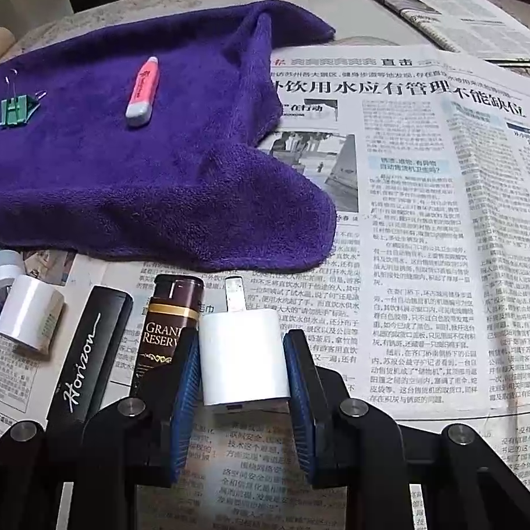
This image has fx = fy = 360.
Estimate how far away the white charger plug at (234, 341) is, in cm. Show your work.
Actual size: about 2.5 cm
Opposite edges: (199, 345), (282, 336)
Apparent size = sqrt((282 - 199)^2 + (345 - 336)^2) = 83 px
Depth = focal length * actual size / apparent size = 360 * 2.5 / 83 = 10.8 cm
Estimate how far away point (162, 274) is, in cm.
15.7
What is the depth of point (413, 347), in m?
0.132
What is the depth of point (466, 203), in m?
0.161
